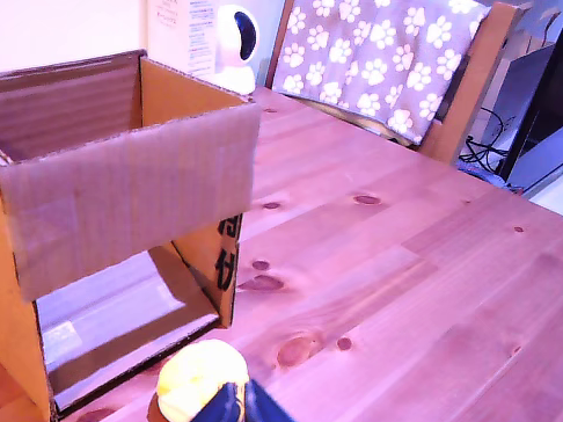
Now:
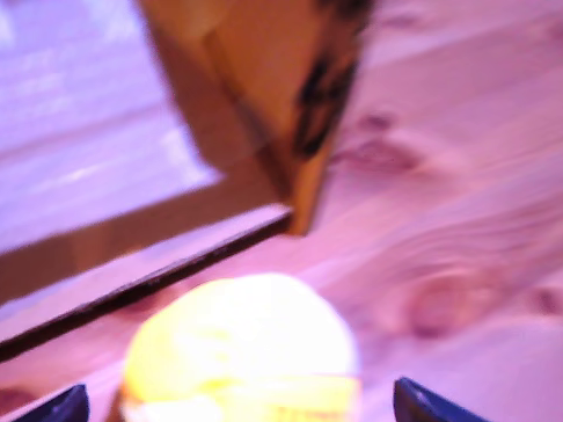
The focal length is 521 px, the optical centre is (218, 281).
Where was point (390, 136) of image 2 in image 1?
[269, 271]
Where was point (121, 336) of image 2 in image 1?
[148, 381]
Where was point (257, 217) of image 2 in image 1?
[203, 320]
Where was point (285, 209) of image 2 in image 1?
[215, 315]
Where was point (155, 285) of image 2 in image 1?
[160, 357]
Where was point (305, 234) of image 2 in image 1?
[228, 326]
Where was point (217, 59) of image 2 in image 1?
[176, 249]
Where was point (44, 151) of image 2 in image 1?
[106, 301]
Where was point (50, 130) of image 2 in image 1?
[107, 291]
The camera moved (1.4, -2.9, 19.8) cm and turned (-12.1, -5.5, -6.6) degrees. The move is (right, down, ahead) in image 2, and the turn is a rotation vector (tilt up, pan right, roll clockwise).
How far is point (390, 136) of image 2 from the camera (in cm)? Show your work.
In image 1: (269, 271)
Lens distortion: small
With the camera's turn undone = (269, 271) rotated by (12.1, 5.5, 6.6) degrees = (330, 167)
Shift in x = 330 - 390 = -60 px
Pixels from centre = 330 - 218 = 112 px
Depth = (focal length * move right - pixels from centre * move ahead) / shift = (521 * 1.4 - 112 * 19.8) / (-60) = (729.4 - 2217.6) / (-60) = -1488.2 / (-60) = 24.8 cm
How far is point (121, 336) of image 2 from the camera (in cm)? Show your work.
In image 1: (148, 381)
Lens distortion: small
With the camera's turn undone = (148, 381) rotated by (12.1, 5.5, 6.6) degrees = (195, 264)
Shift in x = 195 - 121 = 74 px
Pixels from centre = 195 - 218 = -23 px
Depth = (focal length * move right - pixels from centre * move ahead) / shift = (521 * 1.4 - (-23) * 19.8) / 74 = (729.4 - (-455.4)) / 74 = 1184.8 / 74 = 16.0 cm
